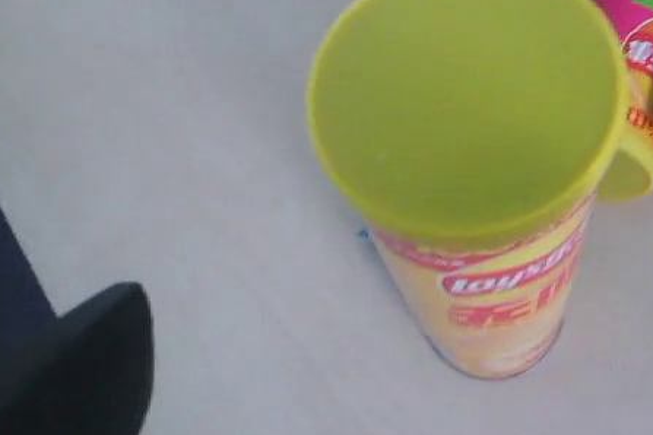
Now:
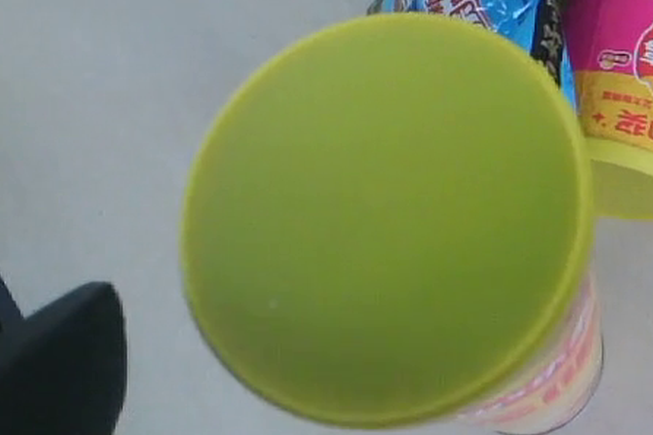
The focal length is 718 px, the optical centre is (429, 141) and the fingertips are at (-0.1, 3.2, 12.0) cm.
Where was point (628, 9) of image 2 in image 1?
[619, 12]
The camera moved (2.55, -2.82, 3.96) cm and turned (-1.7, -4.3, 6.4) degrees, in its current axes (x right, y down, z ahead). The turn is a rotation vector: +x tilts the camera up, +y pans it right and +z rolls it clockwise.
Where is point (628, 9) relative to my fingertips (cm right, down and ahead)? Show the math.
Match in image 1: (619, 12)
Lens distortion: small
With the camera's turn undone = (619, 12) rotated by (1.7, 4.3, -6.4) degrees = (662, -37)
Parallax in y = -37 - 9 = -46 px
Pixels from centre = -37 - 141 = -178 px
Depth = (focal length · move down - pixels from centre · move ahead) / parallax = (718 · (-2.82) - (-178) · 3.96) / (-46) = (-2024.76 - (-704.88)) / (-46) = -1319.88 / (-46) = 28.7 cm
Right of the camera = (x - centre x) · depth / focal length = (628 - 429) · 28.7 / 718 = 8.0 cm
Down from the camera = (y - centre y) · depth / focal length = (9 - 141) · 28.7 / 718 = -5.3 cm
From the fingertips = (right, down, depth) - fingertips = (8.0, -5.3, 28.7) - (-0.1, 3.2, 12.0) = (8.1, -8.5, 16.7) cm
Between the fingers? no
